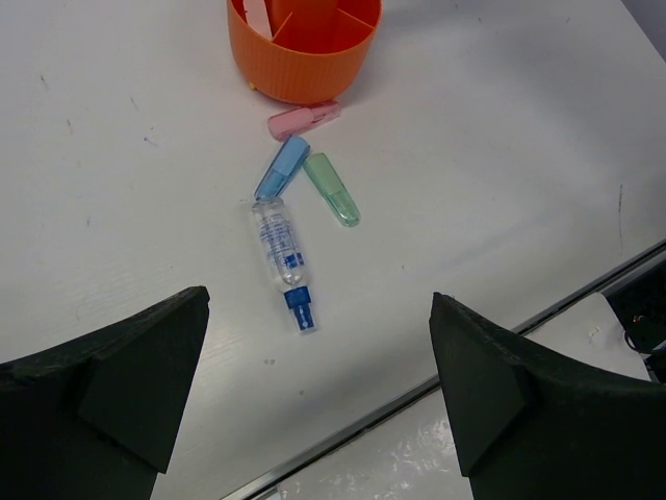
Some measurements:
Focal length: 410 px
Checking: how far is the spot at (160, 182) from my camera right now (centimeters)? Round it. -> About 40 centimeters.
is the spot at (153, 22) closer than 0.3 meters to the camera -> No.
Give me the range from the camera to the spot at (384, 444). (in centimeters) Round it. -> About 37 centimeters.
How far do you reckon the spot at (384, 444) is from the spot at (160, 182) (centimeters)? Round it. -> About 33 centimeters.
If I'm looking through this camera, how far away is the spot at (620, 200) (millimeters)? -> About 513 millimeters.
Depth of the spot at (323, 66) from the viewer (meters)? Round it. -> About 0.38 meters.
